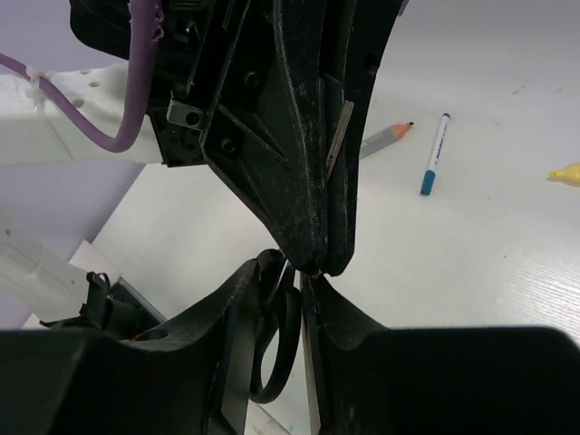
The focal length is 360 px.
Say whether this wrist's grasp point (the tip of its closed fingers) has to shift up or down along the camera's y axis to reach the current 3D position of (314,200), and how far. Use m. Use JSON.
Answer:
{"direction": "up", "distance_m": 0.025}

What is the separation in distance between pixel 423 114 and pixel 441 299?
0.264 metres

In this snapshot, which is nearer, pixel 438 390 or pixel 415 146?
pixel 438 390

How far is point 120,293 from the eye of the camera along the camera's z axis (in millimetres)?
635

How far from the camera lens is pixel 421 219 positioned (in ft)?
1.447

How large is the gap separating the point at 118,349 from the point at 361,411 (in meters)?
0.031

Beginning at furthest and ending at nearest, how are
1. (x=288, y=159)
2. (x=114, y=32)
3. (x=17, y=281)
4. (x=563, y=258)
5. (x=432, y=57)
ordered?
(x=432, y=57), (x=17, y=281), (x=563, y=258), (x=114, y=32), (x=288, y=159)

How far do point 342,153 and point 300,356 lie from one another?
37.0cm

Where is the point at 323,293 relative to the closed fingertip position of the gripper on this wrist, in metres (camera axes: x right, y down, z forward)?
(0.014, 0.002, -0.046)

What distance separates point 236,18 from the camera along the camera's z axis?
0.139 m

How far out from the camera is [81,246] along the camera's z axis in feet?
2.516

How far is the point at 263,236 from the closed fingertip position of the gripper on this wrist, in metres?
0.400

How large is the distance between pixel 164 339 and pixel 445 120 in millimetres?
497

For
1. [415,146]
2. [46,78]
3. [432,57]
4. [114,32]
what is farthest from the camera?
[432,57]

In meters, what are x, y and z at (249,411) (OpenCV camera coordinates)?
(-0.052, 0.236, 0.438)

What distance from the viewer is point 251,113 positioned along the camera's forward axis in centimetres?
14.6

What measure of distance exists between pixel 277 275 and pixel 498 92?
467 millimetres

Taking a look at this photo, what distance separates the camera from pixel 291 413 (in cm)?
41.4

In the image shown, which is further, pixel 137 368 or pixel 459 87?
pixel 459 87

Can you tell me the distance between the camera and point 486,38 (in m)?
0.511

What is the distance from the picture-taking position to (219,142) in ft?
0.495

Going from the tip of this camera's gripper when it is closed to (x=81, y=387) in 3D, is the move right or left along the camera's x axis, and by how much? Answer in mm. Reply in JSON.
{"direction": "left", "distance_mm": 16}

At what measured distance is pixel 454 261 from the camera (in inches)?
15.82

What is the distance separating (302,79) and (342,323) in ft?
0.263

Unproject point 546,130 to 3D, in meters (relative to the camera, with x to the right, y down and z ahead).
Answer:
(0.299, -0.104, 0.414)

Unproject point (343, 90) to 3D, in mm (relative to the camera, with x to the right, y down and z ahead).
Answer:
(18, -46, 125)

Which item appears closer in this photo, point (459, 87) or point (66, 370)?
point (66, 370)
